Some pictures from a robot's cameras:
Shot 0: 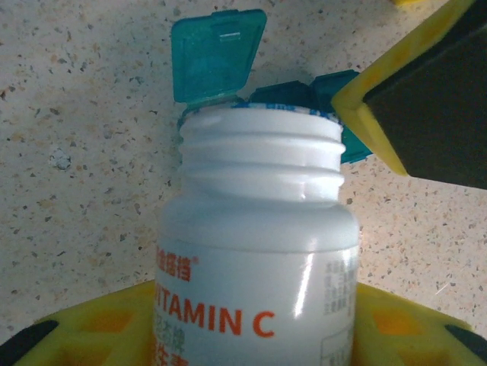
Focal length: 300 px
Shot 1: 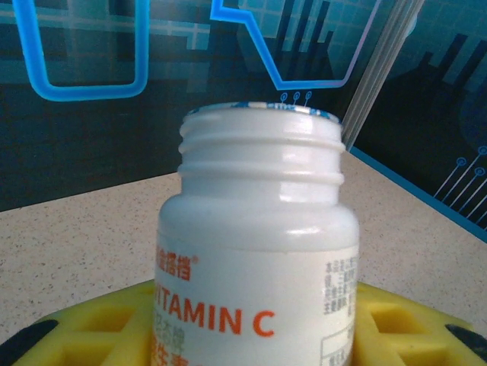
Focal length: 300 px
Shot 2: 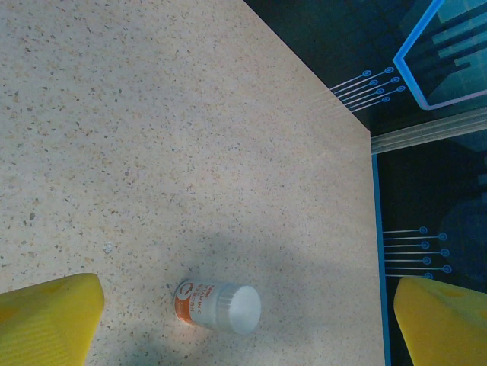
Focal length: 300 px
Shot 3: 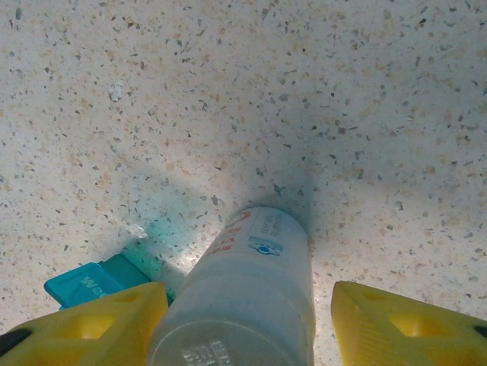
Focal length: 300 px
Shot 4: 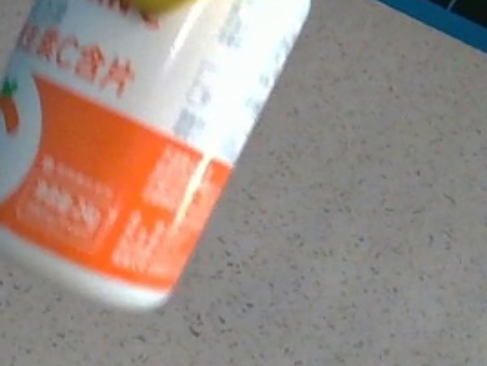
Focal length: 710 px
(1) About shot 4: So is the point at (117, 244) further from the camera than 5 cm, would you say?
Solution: Yes.
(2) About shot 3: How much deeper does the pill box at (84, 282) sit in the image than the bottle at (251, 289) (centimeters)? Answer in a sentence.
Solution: The depth of the pill box at (84, 282) exceeds that of the bottle at (251, 289) by 5.1 cm.
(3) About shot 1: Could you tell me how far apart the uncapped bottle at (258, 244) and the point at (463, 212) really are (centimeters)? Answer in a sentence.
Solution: A string stretched from the uncapped bottle at (258, 244) to the point at (463, 212) would measure 74.1 cm.
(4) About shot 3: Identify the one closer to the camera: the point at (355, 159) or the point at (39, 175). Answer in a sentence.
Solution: Out of the point at (355, 159) and the point at (39, 175), closest to the camera is the point at (355, 159).
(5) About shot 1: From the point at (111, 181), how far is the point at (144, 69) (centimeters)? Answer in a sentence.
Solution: The 3D distance between the point at (111, 181) and the point at (144, 69) comes to 17.5 cm.
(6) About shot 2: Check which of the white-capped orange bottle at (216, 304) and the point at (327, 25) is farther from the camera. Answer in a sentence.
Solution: Measured from the camera, the farther of the white-capped orange bottle at (216, 304) and the point at (327, 25) is the point at (327, 25).
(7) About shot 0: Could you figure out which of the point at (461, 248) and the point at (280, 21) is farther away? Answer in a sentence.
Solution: Comparing the point at (461, 248) with the point at (280, 21), the object at greater depth is the point at (461, 248).
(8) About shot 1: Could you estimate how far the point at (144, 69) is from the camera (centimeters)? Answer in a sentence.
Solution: The depth at the point at (144, 69) is 38.5 cm.
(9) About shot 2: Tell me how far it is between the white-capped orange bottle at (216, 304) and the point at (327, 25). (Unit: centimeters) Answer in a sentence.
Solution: Taking depth into account, the white-capped orange bottle at (216, 304) and the point at (327, 25) are 49.4 cm apart.
